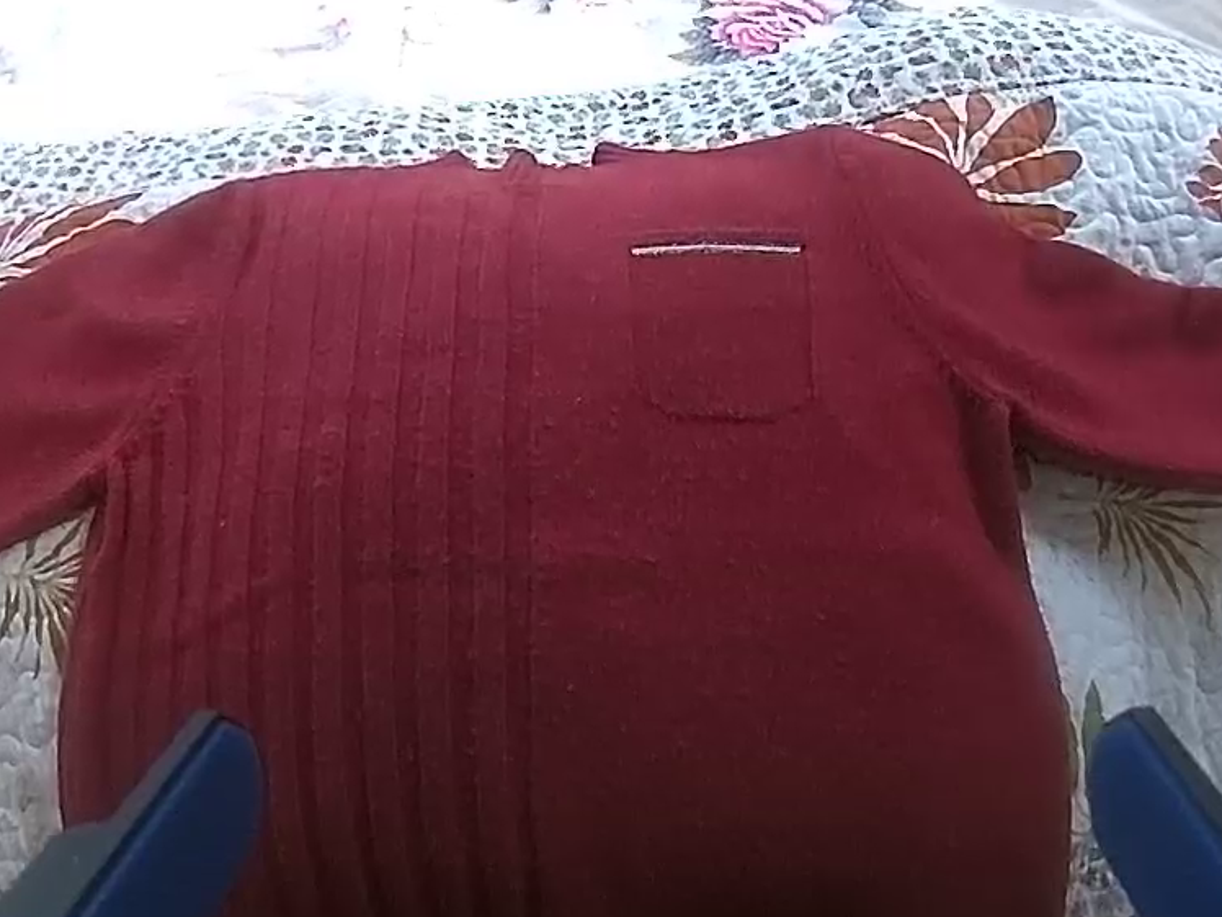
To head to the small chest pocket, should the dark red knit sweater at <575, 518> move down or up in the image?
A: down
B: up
B
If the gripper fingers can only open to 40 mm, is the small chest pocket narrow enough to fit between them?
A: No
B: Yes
A
